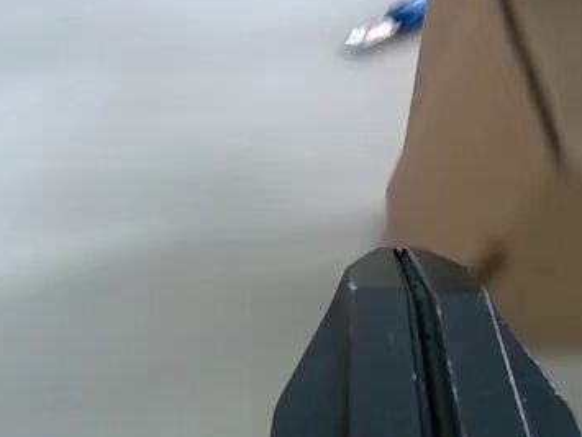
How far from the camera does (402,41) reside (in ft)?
0.770

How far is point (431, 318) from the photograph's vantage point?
69mm

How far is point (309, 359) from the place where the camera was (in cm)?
6.7

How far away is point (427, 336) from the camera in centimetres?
6.7

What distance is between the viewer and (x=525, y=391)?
0.061m

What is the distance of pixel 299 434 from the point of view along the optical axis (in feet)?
0.198

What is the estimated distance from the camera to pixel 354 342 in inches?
2.59

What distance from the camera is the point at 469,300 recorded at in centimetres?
7.0
